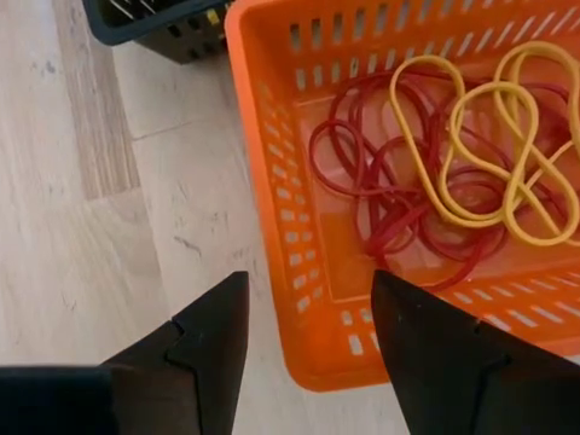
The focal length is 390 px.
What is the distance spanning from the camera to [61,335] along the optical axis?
16.8 centimetres

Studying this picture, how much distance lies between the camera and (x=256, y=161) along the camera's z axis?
10.8 centimetres

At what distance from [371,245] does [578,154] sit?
8.3cm

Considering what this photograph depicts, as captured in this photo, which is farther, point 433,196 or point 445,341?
point 433,196

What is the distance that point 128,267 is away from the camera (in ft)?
0.551

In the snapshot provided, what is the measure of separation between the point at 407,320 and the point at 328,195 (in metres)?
0.084

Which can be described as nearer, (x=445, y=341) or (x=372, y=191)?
(x=445, y=341)

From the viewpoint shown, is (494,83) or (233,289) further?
(494,83)

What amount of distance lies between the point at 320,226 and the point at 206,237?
4.9 cm

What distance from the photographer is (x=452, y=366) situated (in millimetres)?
68

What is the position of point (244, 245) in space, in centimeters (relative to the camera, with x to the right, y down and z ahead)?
(-1.9, 1.2, 16.5)

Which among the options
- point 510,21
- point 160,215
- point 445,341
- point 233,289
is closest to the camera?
point 445,341

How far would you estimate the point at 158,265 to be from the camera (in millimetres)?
167

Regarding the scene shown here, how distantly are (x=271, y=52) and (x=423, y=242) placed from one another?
90 millimetres

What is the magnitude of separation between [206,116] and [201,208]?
0.040m

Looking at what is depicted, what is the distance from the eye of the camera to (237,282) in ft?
0.315

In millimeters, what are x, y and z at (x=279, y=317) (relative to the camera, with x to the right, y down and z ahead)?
(-3, 27, 105)

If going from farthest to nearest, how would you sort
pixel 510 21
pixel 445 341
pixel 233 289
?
pixel 510 21 → pixel 233 289 → pixel 445 341

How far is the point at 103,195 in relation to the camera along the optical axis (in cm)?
17.1

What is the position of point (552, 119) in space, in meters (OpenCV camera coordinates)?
(0.102, -0.038, 0.156)

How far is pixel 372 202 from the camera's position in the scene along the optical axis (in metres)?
0.159

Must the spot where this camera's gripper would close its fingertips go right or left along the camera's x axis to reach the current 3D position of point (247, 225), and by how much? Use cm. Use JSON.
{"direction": "left", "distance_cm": 2.4}

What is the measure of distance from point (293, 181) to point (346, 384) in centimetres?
7.0

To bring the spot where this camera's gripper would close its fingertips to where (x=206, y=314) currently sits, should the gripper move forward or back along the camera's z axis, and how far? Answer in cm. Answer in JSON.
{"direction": "back", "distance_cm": 3.3}

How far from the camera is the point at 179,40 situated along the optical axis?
0.136m

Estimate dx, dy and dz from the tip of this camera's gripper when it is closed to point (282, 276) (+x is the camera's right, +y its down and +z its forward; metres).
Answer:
(-0.007, -0.003, -0.005)

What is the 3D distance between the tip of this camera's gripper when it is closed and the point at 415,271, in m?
0.061
